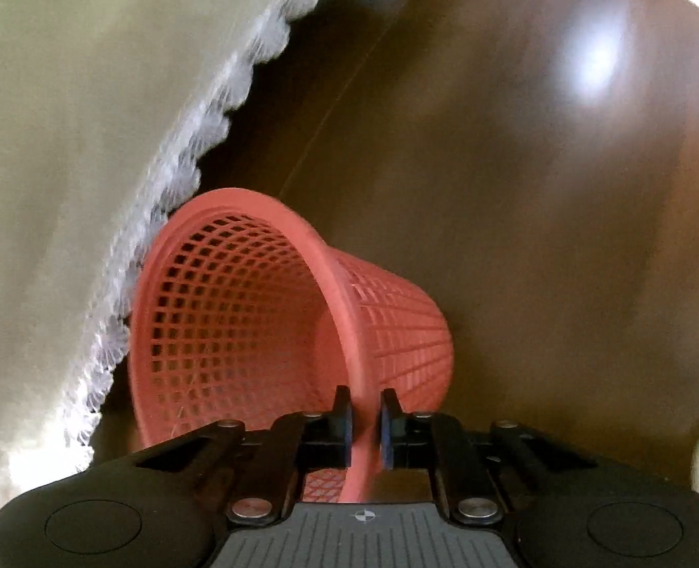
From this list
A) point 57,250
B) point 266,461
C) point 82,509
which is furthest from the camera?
point 57,250

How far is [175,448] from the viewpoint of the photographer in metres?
0.07

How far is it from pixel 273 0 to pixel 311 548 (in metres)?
0.42

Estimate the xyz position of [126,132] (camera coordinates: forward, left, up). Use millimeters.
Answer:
(286, 203, 139)

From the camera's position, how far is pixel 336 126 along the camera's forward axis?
0.35m

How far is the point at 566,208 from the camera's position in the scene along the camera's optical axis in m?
0.25

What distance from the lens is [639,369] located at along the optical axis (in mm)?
210

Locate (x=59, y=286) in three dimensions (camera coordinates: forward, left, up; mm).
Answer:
(309, 297, 2)

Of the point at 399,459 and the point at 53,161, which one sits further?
the point at 53,161

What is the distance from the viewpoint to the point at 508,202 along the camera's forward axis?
0.892 feet

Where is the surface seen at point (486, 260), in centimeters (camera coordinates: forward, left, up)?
(27.3, -10.3, 1.8)

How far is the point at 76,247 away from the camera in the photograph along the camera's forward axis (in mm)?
308

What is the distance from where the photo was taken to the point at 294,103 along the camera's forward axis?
0.37 m

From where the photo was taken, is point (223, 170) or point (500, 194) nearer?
point (500, 194)

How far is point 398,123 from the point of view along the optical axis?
323mm

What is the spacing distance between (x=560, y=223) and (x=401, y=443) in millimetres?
232

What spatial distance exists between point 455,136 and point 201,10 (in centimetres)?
25.2

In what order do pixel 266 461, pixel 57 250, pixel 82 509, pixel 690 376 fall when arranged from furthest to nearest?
pixel 57 250
pixel 690 376
pixel 266 461
pixel 82 509

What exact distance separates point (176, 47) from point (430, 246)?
0.28 meters

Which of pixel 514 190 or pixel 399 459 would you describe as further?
pixel 514 190

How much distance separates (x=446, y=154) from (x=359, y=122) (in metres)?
0.09

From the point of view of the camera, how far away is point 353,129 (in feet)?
1.11

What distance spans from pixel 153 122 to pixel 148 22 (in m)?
0.10
